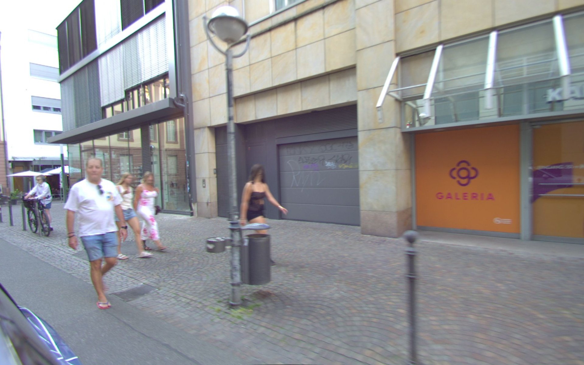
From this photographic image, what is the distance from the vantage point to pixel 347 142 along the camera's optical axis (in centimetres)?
802

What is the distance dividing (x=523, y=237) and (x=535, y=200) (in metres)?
0.75

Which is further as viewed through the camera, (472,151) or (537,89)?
(472,151)

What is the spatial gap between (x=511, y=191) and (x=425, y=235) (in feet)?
6.22

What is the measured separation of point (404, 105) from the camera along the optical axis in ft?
21.8

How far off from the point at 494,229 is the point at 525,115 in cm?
234

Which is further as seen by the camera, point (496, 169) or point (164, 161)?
point (164, 161)

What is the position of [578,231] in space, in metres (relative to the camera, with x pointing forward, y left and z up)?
(5.55, -5.32, -0.88)

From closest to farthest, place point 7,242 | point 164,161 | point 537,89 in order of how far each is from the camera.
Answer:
point 537,89 < point 7,242 < point 164,161

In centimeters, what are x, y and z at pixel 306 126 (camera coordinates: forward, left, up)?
(859, -53, 150)

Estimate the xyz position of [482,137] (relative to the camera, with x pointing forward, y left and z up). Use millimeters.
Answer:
(6377, -4102, 910)

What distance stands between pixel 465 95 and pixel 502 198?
2.29 meters

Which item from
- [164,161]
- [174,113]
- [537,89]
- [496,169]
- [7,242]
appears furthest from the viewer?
[164,161]

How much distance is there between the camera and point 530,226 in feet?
19.4

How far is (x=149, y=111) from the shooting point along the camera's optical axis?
445 inches

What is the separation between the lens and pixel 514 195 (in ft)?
20.0

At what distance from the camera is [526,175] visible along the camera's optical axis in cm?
589

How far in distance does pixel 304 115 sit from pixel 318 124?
0.56 metres

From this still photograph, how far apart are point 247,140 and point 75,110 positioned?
1341 cm

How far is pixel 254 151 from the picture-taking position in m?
9.96

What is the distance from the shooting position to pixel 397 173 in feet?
21.2

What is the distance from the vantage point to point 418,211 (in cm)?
721

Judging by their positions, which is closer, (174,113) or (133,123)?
(174,113)
